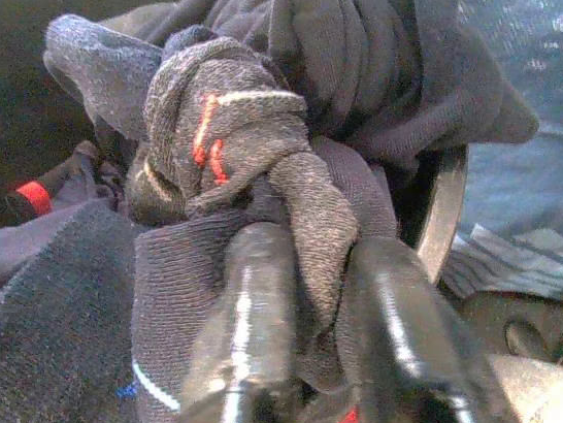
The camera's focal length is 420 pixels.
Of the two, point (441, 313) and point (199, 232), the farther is point (199, 232).
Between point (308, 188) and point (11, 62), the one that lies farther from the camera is point (11, 62).
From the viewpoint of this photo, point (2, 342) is 111 mm away.
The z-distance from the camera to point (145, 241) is 107 mm.
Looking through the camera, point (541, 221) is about 492 mm away.
